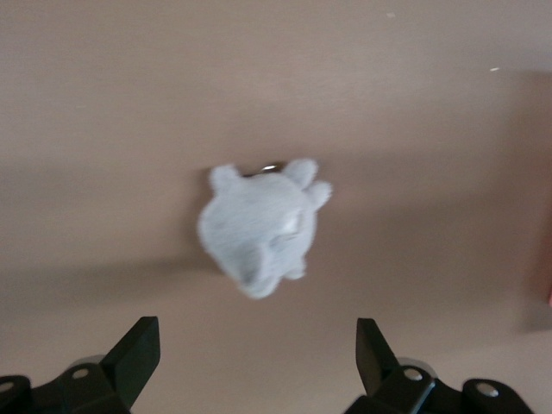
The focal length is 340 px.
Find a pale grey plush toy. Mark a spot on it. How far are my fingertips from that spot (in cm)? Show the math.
Where the fingertips would meet: at (257, 337), depth ≈ 16.4 cm
Pale grey plush toy: at (257, 223), depth ≈ 23.5 cm
Forward = object depth - fingertip depth = 23.5 - 16.4 = 7.1 cm
Right of the fingertips ≈ -0.5 cm
Down from the fingertips ≈ -5.3 cm
Total distance = √(forward² + right² + down²) = √(7.1² + (-0.5)² + (-5.3)²) = 8.9 cm
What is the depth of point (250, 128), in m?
0.277
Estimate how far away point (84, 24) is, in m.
0.229
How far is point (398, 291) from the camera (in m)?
0.362
